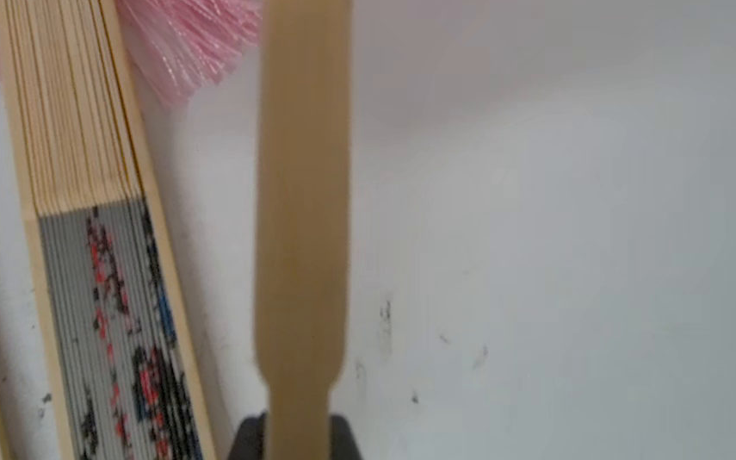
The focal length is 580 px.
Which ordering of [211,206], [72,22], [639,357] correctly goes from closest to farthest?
[72,22] < [211,206] < [639,357]

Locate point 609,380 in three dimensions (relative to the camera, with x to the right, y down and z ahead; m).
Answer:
(0.060, 0.034, 0.168)

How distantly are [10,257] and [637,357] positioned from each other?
0.533 ft

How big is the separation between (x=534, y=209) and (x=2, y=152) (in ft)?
0.450

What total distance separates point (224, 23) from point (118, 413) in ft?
0.300

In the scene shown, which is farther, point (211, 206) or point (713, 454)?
point (713, 454)

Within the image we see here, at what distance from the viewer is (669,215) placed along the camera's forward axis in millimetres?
164

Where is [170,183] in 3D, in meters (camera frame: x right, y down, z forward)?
(-0.051, -0.011, 0.143)

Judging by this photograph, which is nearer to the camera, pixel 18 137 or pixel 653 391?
pixel 18 137

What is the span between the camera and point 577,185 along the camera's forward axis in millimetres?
159

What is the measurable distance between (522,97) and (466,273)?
45mm

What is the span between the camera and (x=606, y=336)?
16.6 cm

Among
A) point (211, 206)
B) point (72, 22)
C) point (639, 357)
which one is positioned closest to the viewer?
point (72, 22)

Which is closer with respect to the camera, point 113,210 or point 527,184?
point 113,210

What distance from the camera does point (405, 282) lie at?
0.156 m

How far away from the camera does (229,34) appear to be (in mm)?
139

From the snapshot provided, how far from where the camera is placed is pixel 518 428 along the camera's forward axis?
0.546 feet

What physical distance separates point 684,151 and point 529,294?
0.175ft

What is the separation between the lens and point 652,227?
0.164 meters

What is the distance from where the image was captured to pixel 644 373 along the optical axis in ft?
0.555

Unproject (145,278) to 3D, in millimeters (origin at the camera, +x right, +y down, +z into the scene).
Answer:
(-53, 10, 136)

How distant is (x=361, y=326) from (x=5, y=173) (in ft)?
0.320

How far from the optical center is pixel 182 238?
0.479 ft
